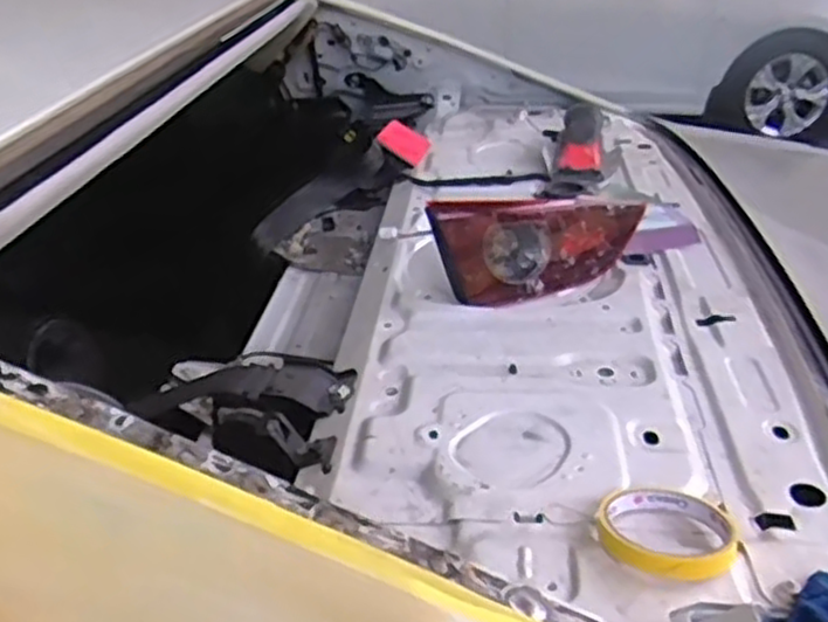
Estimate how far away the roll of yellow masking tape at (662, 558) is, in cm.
54.2
